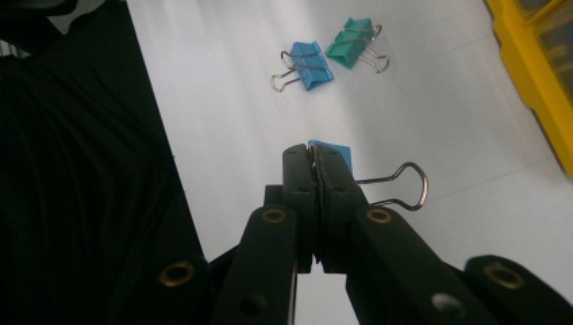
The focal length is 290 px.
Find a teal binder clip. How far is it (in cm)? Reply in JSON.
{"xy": [358, 34], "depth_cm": 26.4}
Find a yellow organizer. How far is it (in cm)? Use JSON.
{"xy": [531, 22], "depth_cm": 23.2}
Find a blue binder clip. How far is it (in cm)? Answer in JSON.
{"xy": [308, 64], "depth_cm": 27.1}
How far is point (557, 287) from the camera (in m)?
0.24
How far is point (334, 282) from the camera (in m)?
0.27
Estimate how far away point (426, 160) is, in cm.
26.6
